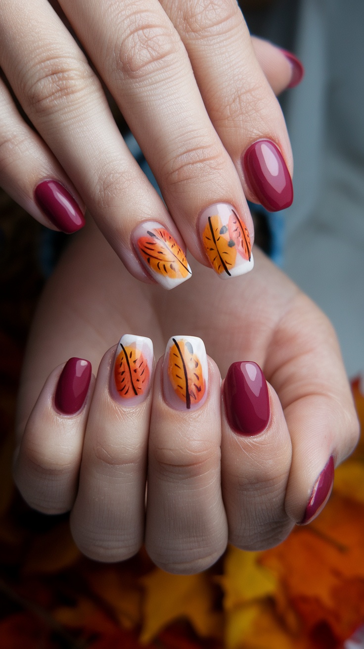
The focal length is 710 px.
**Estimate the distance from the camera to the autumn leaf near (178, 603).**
30.5 cm.

